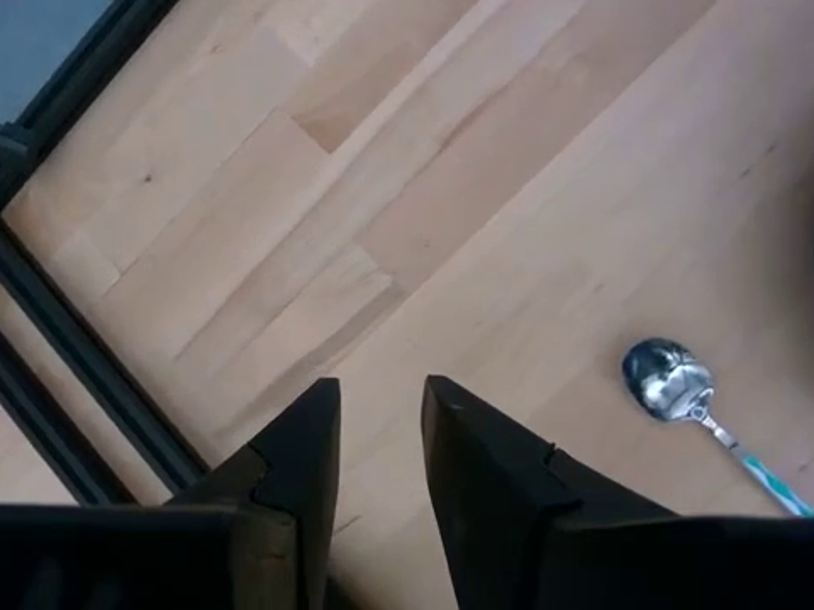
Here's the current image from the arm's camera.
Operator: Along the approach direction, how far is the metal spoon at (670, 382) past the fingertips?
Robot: 15.4 centimeters more.
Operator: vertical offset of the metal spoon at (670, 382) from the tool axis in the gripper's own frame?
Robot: Move 7.5 centimeters down.
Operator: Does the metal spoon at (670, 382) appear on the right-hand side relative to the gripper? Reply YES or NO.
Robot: YES.
